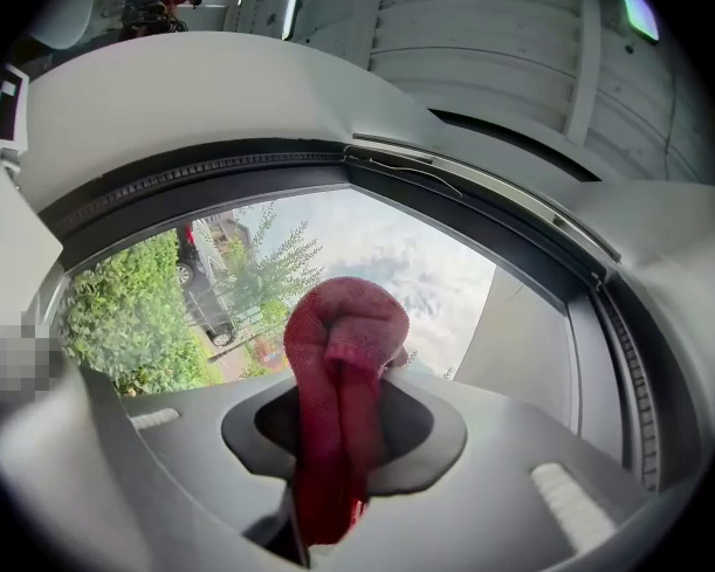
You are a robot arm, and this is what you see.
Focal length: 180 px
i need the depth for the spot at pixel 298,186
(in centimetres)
39.8 cm
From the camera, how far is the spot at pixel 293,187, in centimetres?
38.9 cm
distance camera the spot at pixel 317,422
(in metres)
0.065 m
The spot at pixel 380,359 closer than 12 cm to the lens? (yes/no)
Yes
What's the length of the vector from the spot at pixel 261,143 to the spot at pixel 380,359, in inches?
18.8 in
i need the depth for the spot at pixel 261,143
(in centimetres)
30.2 cm
